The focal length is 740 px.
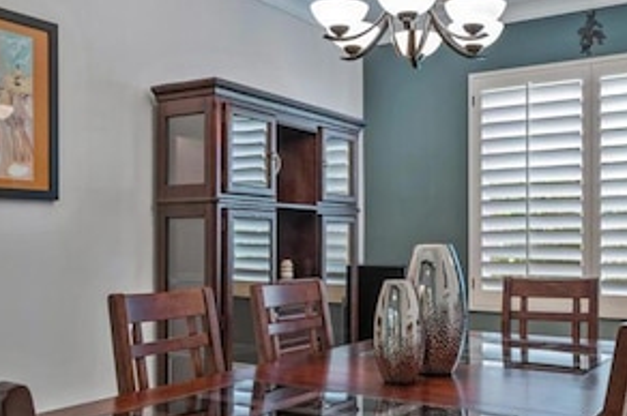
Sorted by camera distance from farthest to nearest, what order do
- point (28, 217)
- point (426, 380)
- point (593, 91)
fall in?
point (593, 91), point (28, 217), point (426, 380)

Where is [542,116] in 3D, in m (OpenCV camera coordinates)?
(1.44, -0.57, 4.61)

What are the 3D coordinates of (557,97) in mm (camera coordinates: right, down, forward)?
(1513, -681, 4558)

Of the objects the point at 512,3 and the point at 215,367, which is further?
the point at 512,3

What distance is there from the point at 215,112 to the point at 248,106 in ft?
0.77

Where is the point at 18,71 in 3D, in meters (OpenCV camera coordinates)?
(-1.20, -0.55, 3.20)

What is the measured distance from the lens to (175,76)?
3942 mm

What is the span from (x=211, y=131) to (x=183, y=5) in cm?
84

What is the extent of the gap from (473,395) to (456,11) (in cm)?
131

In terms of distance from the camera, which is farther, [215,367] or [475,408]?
[215,367]

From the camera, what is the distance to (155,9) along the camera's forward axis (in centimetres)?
388

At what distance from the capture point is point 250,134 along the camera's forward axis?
383 centimetres

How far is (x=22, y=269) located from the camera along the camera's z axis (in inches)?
126

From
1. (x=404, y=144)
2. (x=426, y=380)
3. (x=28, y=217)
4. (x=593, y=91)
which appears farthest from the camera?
(x=404, y=144)

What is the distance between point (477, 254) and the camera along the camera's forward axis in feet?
15.9

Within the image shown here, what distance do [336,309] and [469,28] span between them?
2.44 meters

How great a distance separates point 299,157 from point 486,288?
1502 millimetres

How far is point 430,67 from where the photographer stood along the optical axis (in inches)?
204

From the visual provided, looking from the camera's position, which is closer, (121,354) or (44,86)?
(121,354)

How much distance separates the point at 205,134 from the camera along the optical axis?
3.64m

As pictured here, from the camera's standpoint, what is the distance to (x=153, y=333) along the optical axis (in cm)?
365

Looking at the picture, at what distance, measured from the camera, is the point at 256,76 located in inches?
178

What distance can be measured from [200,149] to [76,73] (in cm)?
63
